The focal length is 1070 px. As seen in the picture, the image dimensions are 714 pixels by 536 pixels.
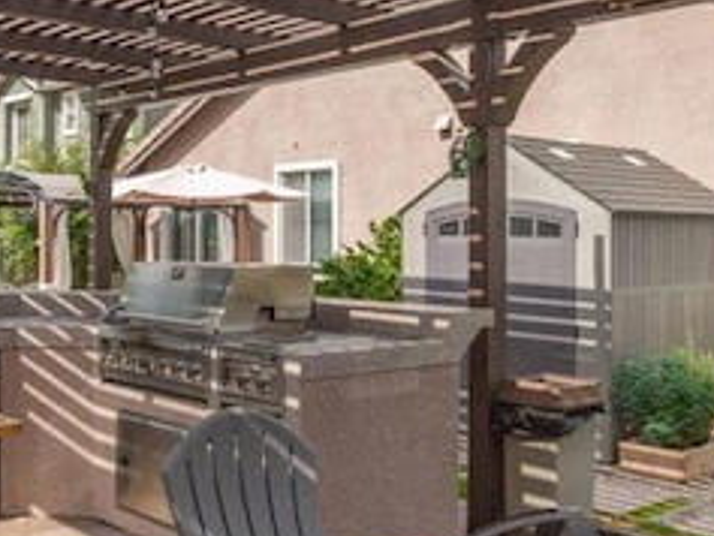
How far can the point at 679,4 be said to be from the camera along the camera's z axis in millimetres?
5264

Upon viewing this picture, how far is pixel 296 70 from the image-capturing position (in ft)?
24.9

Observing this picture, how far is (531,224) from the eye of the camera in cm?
894

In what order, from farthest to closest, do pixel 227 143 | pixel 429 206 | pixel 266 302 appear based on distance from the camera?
1. pixel 227 143
2. pixel 429 206
3. pixel 266 302

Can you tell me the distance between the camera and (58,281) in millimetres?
14591

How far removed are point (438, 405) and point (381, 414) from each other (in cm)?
43

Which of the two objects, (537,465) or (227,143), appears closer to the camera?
(537,465)

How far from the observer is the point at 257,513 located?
3.79m

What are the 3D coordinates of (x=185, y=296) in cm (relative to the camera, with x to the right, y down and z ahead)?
(-94, 15, 588)

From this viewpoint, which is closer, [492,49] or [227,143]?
[492,49]

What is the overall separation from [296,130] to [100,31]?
20.8 feet

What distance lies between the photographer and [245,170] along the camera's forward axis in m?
14.6

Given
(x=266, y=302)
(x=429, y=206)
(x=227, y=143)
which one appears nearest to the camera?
(x=266, y=302)

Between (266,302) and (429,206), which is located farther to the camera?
(429,206)

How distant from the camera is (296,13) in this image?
6489 mm

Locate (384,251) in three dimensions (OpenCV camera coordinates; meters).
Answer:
(0.29, -0.19, 11.33)

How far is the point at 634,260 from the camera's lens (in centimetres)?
841

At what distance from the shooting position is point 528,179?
8906 mm

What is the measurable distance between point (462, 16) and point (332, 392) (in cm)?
243

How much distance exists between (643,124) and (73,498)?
665cm

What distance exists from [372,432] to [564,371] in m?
3.53

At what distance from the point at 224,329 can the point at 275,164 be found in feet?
28.3

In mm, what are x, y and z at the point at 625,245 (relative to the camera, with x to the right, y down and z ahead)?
(2094, -184, 8290)
